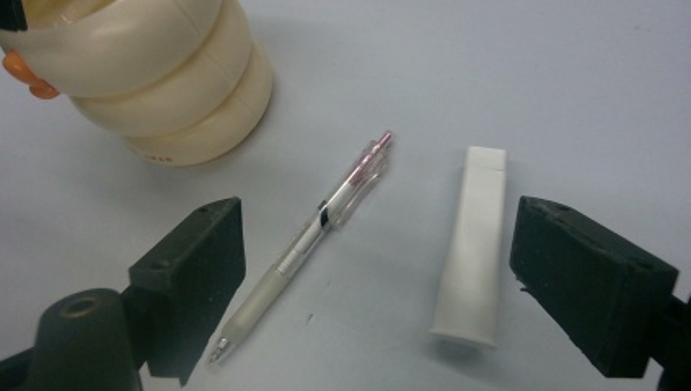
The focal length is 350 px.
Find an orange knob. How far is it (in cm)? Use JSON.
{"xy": [25, 77], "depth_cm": 14.6}
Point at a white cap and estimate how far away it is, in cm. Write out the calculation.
Pixel: (473, 245)
Endpoints: (463, 343), (475, 146)
Apparent size = sqrt((475 - 463)**2 + (343 - 146)**2) = 197 px
Physical size ~ 8.7 cm
Distance = focal length * physical size / apparent size = 350 * 8.7 / 197 = 15.5 cm
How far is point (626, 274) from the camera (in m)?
0.064
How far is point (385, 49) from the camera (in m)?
0.229
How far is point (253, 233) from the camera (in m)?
0.194
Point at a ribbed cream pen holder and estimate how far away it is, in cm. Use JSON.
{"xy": [167, 77], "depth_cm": 16.0}
